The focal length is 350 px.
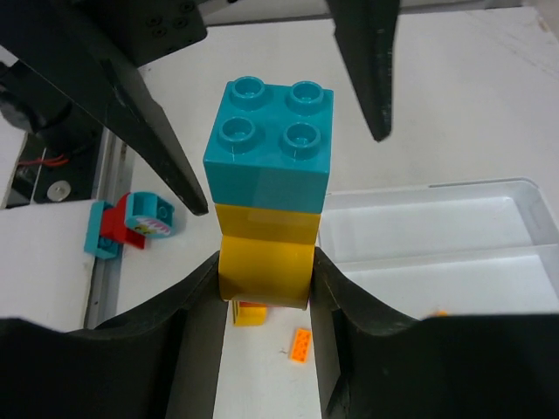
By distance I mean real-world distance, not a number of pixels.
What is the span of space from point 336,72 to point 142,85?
18.11 inches

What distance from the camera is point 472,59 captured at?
1.820 feet

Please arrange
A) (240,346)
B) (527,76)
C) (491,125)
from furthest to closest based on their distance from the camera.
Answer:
(527,76)
(491,125)
(240,346)

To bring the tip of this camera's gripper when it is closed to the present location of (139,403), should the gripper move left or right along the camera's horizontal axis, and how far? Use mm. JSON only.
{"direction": "left", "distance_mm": 20}

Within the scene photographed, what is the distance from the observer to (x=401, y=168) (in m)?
0.46

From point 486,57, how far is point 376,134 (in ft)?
1.77

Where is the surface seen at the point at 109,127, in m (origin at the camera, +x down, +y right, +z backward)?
(-0.031, -0.063, -0.126)

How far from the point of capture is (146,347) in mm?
57

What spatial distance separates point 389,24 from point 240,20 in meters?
0.64

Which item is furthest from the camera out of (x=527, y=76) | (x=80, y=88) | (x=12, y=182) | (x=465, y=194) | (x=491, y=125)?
(x=527, y=76)

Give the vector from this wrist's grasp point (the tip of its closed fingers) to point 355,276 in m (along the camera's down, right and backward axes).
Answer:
(0.053, 0.089, -0.240)

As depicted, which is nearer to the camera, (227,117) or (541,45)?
(227,117)

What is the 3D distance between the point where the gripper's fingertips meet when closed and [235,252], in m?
0.03

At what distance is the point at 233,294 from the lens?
0.413 ft

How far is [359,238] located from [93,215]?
0.32 metres

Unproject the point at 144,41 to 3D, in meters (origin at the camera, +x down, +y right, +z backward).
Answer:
(-0.076, -0.061, -0.152)

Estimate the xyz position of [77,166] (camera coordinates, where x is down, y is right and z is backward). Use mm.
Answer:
(-62, -277, -464)

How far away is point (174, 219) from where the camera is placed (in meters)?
0.43

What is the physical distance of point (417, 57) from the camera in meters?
0.56

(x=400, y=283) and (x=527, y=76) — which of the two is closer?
(x=400, y=283)

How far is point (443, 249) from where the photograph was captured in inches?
15.89

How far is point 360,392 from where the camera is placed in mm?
61

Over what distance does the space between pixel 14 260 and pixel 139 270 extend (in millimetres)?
153

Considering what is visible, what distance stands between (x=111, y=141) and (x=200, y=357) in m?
0.48

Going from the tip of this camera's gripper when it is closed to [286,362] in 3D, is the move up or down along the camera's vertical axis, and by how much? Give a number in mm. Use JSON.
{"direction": "down", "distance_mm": 136}

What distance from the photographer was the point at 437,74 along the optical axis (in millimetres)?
541

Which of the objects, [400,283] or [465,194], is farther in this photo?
[465,194]
